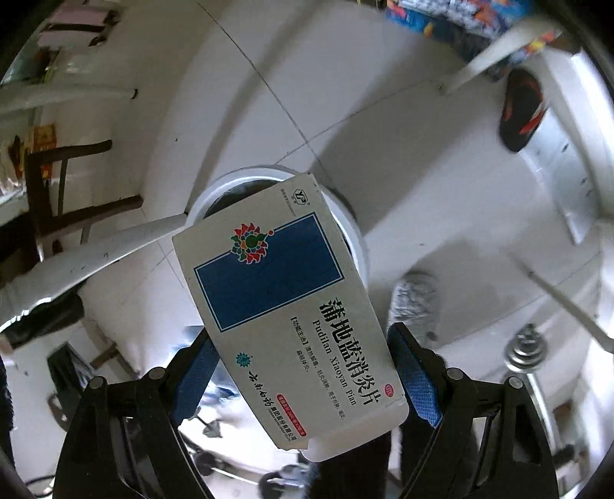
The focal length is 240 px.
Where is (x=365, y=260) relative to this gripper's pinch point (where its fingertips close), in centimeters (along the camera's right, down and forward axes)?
(5.8, -3.7, 10.1)

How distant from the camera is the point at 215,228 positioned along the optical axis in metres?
0.096

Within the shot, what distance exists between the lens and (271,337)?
0.315 feet

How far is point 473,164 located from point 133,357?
193.4cm

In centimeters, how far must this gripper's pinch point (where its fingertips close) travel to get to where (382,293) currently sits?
43.7

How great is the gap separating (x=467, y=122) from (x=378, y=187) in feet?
0.844

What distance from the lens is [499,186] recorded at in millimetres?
362

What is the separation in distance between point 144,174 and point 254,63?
1.685 feet

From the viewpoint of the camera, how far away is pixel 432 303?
42.1 centimetres

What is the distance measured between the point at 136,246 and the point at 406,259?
2.029 ft

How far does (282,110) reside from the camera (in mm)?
445

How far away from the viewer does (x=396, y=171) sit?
0.429 m

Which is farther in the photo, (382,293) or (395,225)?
(382,293)

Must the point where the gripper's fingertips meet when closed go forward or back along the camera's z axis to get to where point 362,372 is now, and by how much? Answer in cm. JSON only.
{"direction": "back", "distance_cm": 3.2}

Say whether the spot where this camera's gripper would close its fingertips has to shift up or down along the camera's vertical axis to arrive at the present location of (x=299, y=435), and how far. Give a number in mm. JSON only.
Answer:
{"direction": "down", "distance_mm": 52}

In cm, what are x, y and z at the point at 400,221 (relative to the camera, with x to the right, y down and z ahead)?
(19.8, -8.2, 46.2)

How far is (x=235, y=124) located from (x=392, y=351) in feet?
1.887

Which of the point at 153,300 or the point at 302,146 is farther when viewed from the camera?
the point at 153,300

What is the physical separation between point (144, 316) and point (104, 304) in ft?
1.844

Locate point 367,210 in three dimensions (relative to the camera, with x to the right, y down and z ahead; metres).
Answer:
(0.129, -0.106, 0.475)

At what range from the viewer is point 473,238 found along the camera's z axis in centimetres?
42.1

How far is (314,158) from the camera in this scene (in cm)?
46.9

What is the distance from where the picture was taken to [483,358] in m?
0.495

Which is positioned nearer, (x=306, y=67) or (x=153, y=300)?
(x=306, y=67)

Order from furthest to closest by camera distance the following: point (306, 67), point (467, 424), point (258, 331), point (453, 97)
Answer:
point (306, 67), point (453, 97), point (258, 331), point (467, 424)

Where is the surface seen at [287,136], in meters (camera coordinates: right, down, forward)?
(-0.040, -0.273, 0.466)

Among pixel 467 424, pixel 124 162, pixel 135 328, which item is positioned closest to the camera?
pixel 467 424
